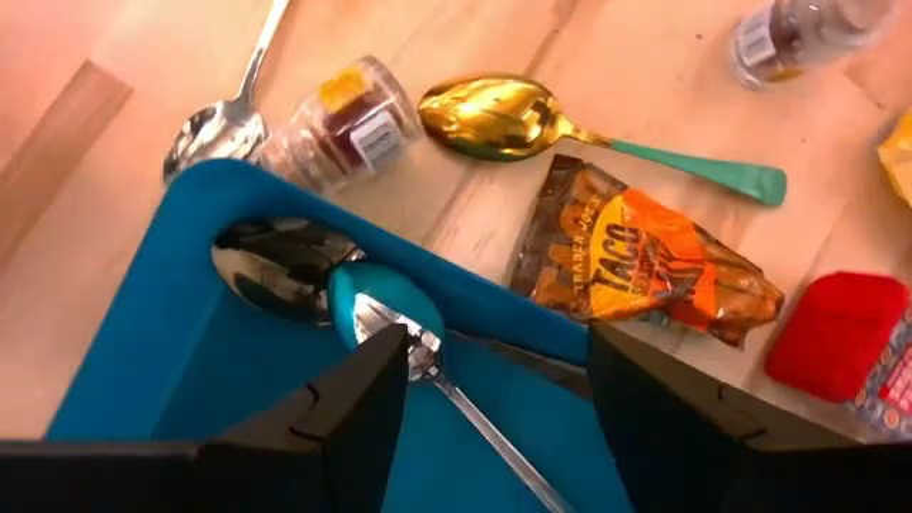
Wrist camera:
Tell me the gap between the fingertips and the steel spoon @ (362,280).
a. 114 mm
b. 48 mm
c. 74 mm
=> c.
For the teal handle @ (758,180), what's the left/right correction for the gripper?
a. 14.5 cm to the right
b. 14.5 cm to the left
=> a.
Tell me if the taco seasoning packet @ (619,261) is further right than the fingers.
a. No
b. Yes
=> b.
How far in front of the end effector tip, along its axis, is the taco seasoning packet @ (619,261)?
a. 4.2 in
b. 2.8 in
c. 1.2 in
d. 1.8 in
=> a.
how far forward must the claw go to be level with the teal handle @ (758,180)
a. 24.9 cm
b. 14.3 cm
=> b.
